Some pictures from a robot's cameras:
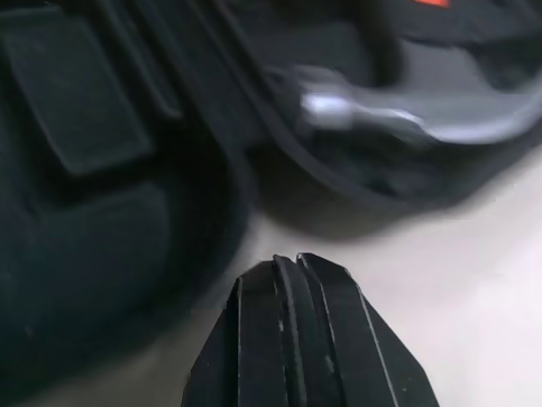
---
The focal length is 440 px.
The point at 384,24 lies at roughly 134 millimeters from the camera.
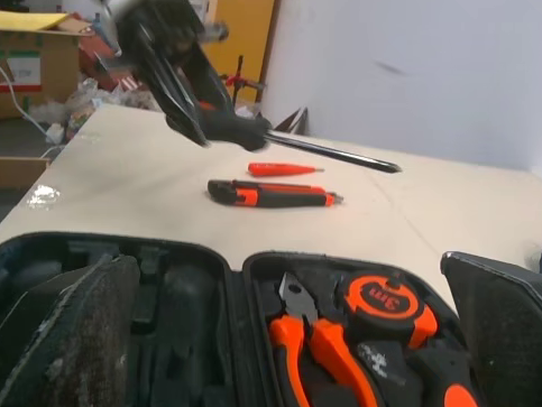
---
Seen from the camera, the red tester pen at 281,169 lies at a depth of 541 millimeters.
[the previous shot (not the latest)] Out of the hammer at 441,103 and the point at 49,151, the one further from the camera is the hammer at 441,103.
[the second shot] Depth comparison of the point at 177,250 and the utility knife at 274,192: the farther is the utility knife at 274,192.
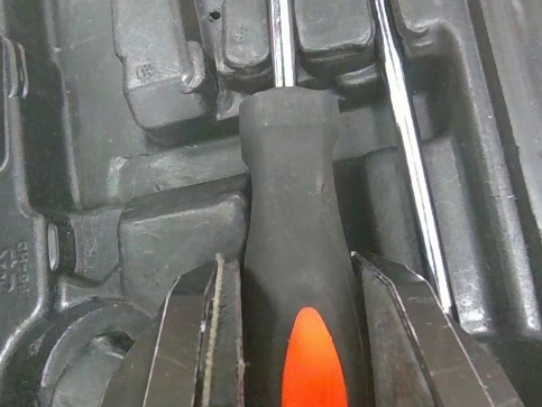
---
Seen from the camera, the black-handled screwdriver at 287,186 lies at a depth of 84 millimeters.
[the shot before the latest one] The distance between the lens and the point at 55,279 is 74 millimeters.
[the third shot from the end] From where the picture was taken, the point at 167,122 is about 106 millimeters away.
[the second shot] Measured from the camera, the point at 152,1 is 275 millimeters away.
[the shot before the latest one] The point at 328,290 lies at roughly 293 millimeters from the camera.
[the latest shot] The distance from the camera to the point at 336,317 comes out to 79 millimeters.
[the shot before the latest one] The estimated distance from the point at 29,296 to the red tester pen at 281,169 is 480 millimeters.
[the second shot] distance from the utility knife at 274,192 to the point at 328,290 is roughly 183 millimeters
